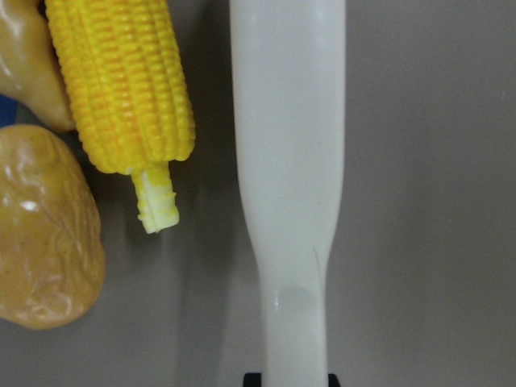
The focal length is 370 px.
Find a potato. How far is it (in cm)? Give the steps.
Position in the image: (52, 260)
Edge pixels: (52, 134), (52, 326)
Apparent span = 326 - 134 = 192 px
Physical span ≈ 8.8 cm
Depth = focal length * physical span / apparent span = 370 * 8.8 / 192 = 17.0 cm
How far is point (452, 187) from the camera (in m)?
0.225
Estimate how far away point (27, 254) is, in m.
0.157
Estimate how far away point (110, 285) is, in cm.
20.6
